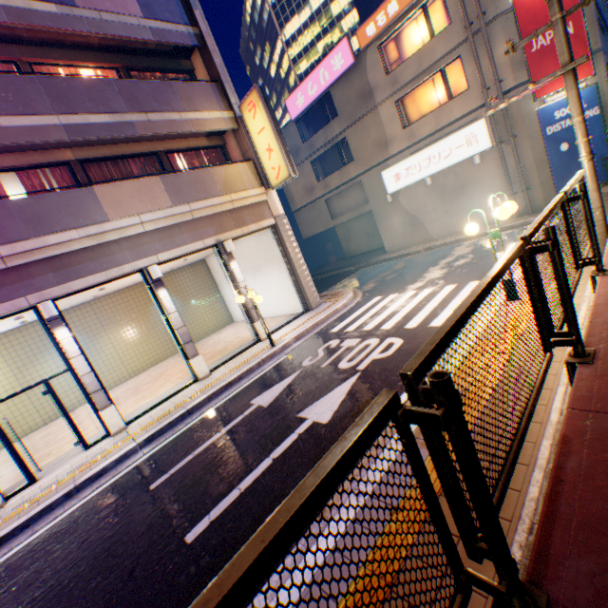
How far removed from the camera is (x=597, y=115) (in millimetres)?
13891

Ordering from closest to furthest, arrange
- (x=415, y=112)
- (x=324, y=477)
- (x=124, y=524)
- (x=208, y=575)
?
(x=324, y=477) < (x=208, y=575) < (x=124, y=524) < (x=415, y=112)

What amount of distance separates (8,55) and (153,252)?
7.03 m

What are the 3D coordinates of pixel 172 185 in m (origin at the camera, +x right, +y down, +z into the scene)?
(-4.53, -4.08, 10.48)

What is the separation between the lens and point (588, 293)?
5.93 m

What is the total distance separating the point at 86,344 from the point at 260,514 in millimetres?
14427

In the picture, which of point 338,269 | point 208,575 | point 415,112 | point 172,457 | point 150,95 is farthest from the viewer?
point 338,269

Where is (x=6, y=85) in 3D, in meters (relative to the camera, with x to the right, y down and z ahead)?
(-7.84, -5.74, 8.00)

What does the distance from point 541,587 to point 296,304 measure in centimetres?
1329

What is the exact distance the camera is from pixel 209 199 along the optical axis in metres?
11.3

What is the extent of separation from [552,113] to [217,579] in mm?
19925

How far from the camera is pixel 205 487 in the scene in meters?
5.29

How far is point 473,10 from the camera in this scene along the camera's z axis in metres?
13.7

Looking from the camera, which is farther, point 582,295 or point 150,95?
point 150,95

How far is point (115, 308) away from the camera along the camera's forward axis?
1562 cm

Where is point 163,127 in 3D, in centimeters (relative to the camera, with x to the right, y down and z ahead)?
(-484, -609, 1051)

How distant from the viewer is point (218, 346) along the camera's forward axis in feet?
49.2

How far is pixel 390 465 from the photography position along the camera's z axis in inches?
153

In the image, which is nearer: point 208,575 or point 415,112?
point 208,575

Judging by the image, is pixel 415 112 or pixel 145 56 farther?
pixel 415 112

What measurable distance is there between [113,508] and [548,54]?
22.2 meters

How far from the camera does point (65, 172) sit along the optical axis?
9984 millimetres

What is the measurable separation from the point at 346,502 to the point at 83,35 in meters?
15.0
